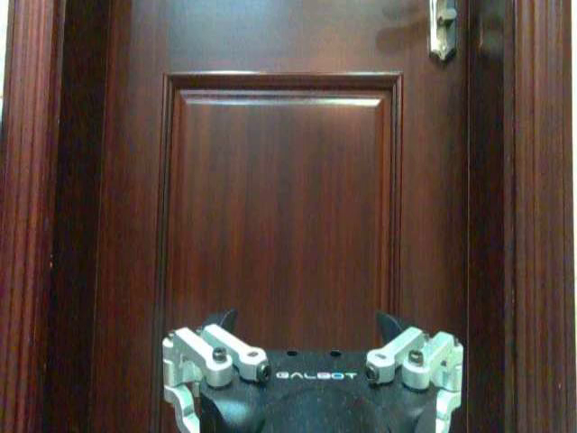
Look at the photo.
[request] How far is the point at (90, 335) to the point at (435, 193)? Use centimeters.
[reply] 67.1 cm.
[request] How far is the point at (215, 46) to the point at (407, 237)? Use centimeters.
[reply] 45.5 cm.
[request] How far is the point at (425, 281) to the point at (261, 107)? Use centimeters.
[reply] 38.8 cm.
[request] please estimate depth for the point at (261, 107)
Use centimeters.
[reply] 56.0 cm.
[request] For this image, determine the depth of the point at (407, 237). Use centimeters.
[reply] 53.2 cm.
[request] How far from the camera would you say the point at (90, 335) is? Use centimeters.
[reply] 54.3 cm.
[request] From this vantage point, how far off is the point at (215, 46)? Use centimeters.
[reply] 56.6 cm.
